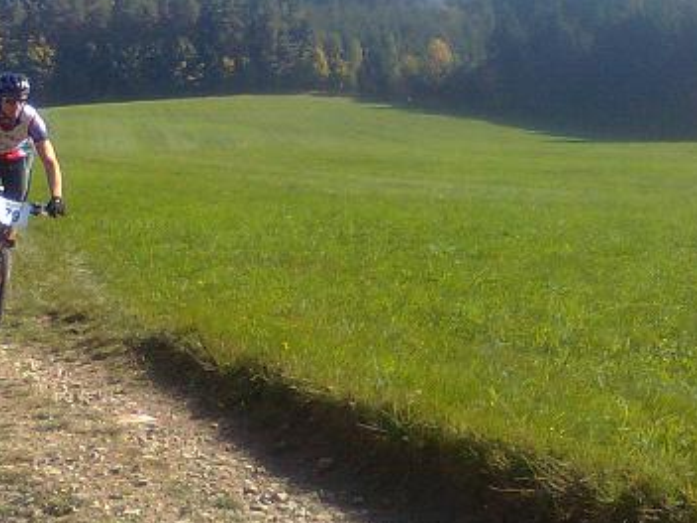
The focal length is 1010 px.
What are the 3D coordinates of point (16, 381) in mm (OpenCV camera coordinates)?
(-2882, 1048, 8524)

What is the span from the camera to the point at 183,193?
89.7ft

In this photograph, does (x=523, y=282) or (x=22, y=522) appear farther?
(x=523, y=282)

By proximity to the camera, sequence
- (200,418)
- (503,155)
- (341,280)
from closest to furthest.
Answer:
(200,418)
(341,280)
(503,155)

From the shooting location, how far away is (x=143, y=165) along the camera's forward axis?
42.9 m

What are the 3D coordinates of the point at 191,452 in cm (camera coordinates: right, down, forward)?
(-110, 133, 698)

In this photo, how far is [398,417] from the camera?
685cm

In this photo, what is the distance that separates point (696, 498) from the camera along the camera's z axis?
5405mm

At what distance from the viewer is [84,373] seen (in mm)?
8950

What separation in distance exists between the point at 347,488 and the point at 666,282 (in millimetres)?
8616

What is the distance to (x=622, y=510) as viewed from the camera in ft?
18.1

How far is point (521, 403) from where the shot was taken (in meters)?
7.25

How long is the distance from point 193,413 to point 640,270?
29.3ft

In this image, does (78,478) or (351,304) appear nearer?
(78,478)

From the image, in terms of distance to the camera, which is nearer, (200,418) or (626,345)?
(200,418)

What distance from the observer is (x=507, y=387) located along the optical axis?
7.74 metres

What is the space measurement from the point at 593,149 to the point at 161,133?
32.5m

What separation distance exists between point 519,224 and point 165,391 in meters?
13.9

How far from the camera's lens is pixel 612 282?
13.7 meters

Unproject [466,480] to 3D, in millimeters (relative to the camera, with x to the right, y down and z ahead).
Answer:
(679, 1294, 6193)

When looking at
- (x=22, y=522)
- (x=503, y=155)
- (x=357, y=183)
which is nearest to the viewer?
(x=22, y=522)

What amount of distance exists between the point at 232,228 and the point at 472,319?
8.69m

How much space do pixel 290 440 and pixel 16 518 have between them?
85.6 inches
